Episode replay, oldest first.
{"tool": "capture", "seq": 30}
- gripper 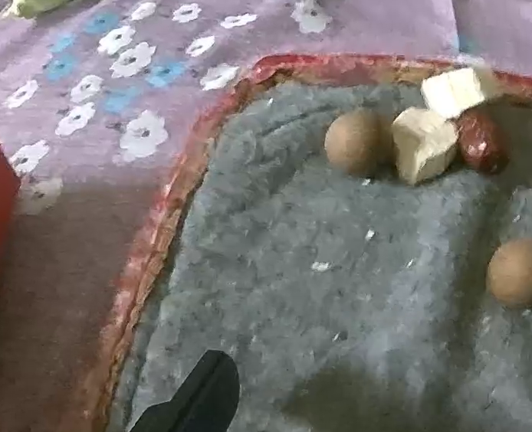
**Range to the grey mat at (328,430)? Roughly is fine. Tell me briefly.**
12 cm.

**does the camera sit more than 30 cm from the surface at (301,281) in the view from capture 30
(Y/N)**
N

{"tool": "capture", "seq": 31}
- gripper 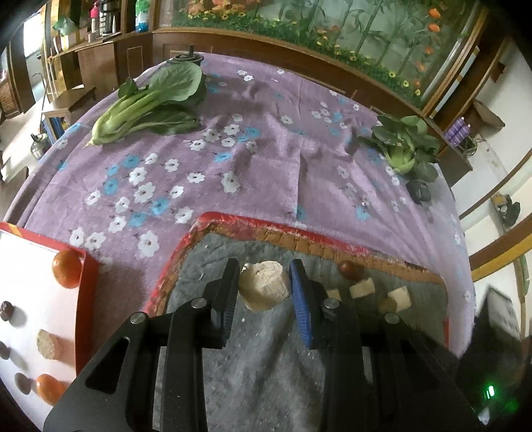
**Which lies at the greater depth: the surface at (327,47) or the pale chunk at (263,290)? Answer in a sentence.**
It's the surface at (327,47).

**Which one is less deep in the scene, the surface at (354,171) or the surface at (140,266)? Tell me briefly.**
The surface at (140,266), it seems.

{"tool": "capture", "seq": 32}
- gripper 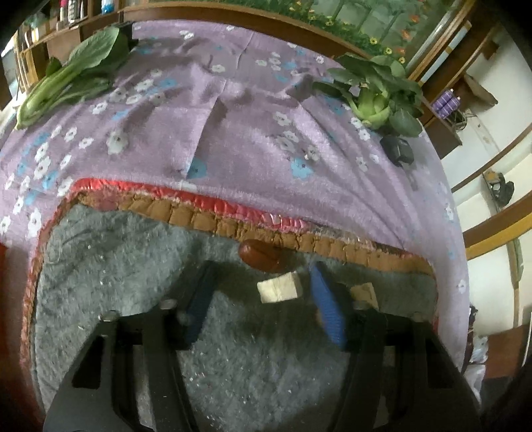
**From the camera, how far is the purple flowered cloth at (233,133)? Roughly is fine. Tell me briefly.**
18 cm, roughly.

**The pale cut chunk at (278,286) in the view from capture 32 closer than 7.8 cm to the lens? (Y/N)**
N

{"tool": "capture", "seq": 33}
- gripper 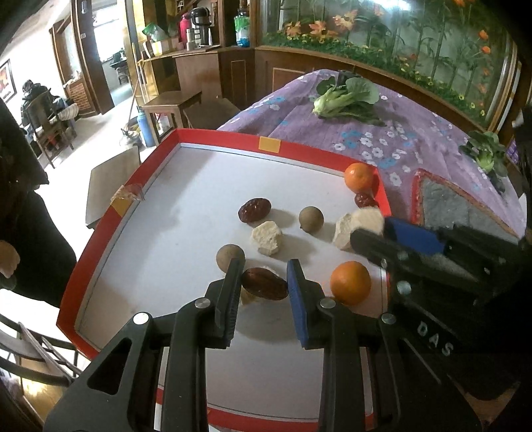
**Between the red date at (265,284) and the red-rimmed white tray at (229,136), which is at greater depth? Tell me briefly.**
The red-rimmed white tray.

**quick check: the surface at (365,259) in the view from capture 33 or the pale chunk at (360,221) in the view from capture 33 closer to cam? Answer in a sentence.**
The pale chunk at (360,221) in the view from capture 33 is closer.

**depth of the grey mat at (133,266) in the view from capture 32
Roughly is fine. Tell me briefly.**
Looks like 11 cm.

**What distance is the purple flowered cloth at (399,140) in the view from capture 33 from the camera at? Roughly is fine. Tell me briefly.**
Somewhere near 32 cm.

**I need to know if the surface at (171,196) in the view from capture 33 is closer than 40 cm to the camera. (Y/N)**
Y

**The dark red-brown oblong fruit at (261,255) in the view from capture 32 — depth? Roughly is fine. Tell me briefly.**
Somewhere near 12 cm.

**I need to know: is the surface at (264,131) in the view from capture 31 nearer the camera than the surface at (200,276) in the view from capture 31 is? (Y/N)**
N

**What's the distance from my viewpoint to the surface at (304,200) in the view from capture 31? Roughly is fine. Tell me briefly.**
Roughly 24 cm from the viewpoint.

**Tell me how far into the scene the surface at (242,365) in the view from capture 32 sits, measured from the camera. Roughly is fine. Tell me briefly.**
About 10 cm from the camera.

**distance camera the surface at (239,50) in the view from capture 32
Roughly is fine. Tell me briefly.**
Roughly 27 cm from the viewpoint.

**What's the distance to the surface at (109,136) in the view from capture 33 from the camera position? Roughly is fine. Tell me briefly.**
Around 175 cm.

